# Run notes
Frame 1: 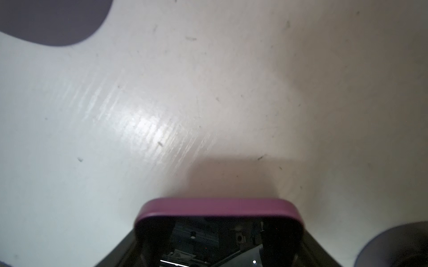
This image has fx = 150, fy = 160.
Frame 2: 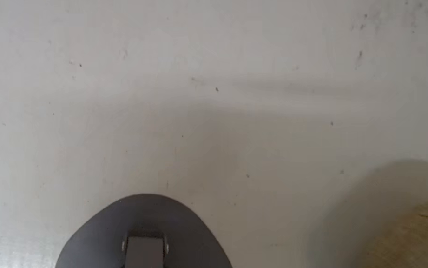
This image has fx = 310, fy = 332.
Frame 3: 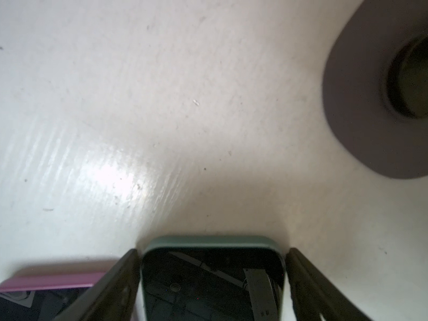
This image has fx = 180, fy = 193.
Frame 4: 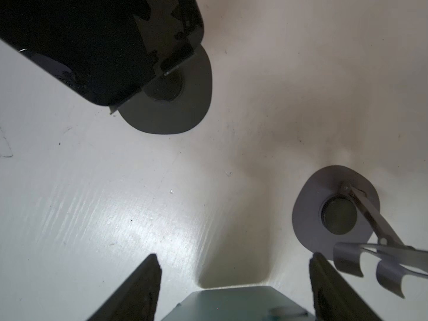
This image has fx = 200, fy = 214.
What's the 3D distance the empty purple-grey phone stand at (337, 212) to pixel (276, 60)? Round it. 6 inches.
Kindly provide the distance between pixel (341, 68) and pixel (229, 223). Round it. 7 inches.
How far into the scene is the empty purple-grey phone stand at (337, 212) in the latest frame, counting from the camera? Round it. 7 inches.
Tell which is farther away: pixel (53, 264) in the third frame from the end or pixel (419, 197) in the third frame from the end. Pixel (419, 197) in the third frame from the end.
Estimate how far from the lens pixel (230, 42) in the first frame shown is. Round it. 3 inches.
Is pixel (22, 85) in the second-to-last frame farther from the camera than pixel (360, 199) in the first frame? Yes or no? No.
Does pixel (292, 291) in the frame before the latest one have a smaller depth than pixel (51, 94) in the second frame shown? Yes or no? Yes.
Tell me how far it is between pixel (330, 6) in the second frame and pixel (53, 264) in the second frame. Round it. 7 inches.
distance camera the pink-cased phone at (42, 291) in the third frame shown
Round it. 3 inches.
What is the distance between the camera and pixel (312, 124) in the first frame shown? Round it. 3 inches.
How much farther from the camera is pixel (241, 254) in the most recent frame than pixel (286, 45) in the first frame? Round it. 4 inches.
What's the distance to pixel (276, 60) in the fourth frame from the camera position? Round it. 7 inches.
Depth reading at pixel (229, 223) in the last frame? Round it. 7 inches.
